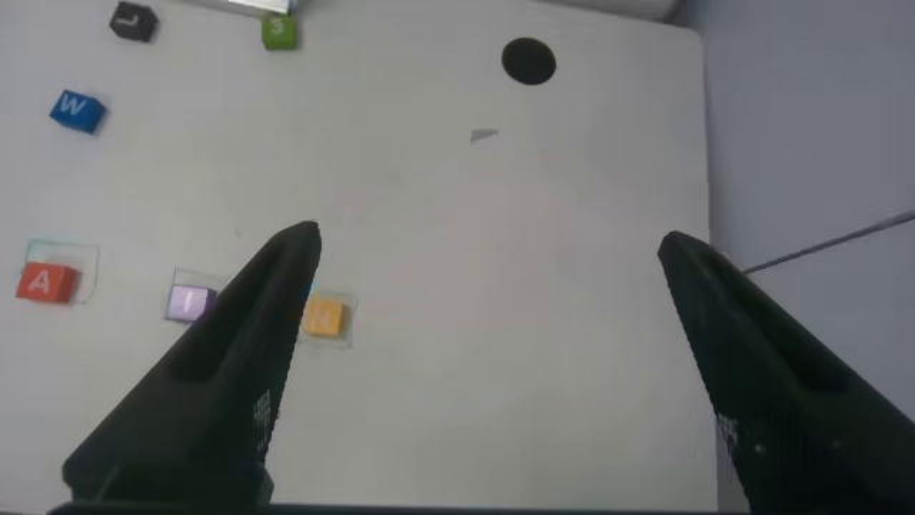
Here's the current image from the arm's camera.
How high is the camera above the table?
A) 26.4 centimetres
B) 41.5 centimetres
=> B)
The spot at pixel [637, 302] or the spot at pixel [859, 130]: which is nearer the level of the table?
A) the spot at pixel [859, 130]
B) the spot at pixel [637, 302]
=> B)
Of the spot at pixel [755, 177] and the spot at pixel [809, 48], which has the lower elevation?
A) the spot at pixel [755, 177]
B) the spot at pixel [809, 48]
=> A)
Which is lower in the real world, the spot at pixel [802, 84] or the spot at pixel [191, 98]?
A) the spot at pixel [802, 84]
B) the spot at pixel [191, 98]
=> B)
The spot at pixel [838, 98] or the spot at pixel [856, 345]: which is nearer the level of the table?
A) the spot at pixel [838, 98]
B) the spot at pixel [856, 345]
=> B)
